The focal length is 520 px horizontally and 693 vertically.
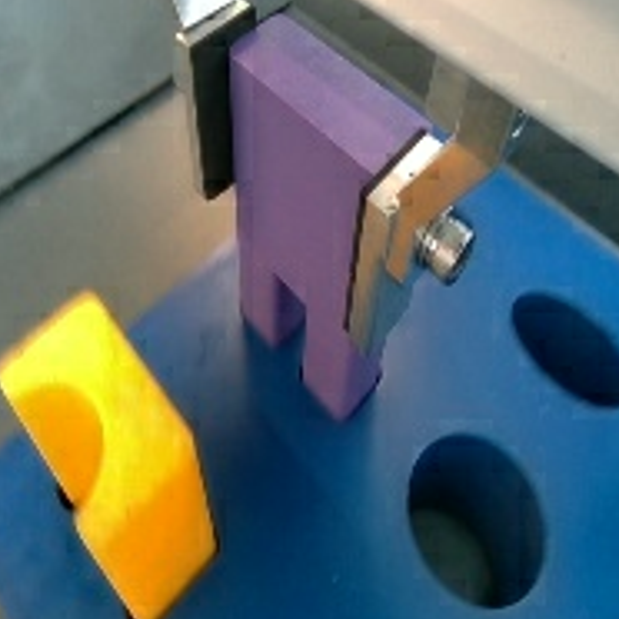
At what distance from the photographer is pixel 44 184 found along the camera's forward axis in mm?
294

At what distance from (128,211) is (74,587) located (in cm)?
17.7

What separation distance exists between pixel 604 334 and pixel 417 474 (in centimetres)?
8.4

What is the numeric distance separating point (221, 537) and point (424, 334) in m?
0.092

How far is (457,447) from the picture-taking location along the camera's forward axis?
0.182 m

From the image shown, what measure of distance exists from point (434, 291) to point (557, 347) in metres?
0.057

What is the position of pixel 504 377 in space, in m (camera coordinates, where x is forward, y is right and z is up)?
(0.189, 0.069, -0.018)

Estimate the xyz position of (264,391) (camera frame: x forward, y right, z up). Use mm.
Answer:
(182, -16, -22)

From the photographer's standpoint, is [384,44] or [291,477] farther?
[384,44]

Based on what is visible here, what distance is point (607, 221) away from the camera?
0.952 ft

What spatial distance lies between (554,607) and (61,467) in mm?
147

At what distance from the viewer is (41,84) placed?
0.297 metres

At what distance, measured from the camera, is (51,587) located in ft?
0.481

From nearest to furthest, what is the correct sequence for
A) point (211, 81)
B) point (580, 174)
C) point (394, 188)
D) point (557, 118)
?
point (557, 118), point (394, 188), point (211, 81), point (580, 174)

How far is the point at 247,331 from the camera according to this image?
0.194m

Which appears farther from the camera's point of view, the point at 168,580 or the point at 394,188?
the point at 168,580

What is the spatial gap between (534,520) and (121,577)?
0.421 ft

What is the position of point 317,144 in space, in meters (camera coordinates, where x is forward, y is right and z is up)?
(0.124, 0.002, 0.029)

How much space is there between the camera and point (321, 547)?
0.157 m

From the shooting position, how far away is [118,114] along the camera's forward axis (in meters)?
0.321

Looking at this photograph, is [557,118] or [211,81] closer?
[557,118]

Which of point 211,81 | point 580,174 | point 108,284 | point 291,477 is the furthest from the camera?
point 580,174

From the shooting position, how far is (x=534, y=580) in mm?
160
